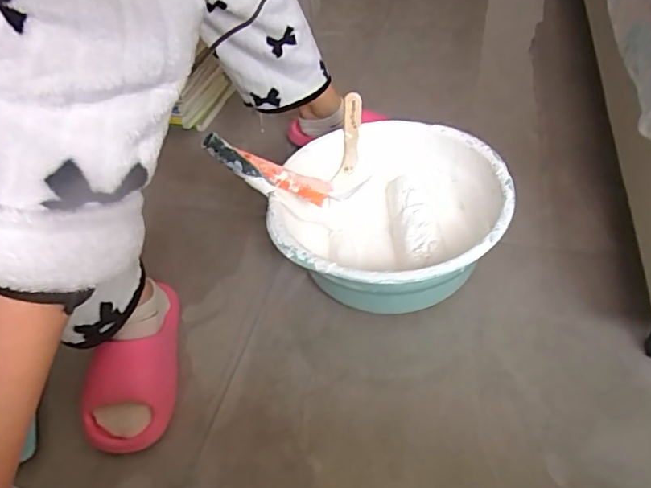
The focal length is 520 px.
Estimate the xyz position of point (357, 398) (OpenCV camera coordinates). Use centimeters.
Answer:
(4.3, 20.1, 67.3)

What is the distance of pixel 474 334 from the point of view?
72.2 centimetres

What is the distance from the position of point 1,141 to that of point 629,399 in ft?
2.343

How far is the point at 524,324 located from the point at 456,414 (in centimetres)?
18.8

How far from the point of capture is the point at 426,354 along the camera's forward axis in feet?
2.318

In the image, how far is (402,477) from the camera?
0.586 metres

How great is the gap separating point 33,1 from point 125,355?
0.528m

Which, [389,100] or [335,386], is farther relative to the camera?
[389,100]

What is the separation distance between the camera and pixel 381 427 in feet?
2.088

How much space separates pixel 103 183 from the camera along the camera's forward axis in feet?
0.886

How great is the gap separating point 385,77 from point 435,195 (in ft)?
1.757

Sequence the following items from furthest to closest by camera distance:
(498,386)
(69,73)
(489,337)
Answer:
(489,337) > (498,386) > (69,73)

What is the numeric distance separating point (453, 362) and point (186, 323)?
1.297 ft

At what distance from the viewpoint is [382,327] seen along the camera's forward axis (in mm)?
743

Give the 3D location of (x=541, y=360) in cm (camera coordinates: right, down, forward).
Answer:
(28.2, 15.2, 66.4)

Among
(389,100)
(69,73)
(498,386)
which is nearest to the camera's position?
(69,73)

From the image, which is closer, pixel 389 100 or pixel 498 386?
pixel 498 386

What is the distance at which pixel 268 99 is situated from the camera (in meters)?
0.887

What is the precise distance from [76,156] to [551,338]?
2.088 ft

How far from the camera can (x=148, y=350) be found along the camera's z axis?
68.8 centimetres

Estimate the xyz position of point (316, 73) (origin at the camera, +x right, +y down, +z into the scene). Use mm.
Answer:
(-15, -306, 920)

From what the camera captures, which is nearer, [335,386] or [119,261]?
[119,261]

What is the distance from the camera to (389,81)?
4.218ft
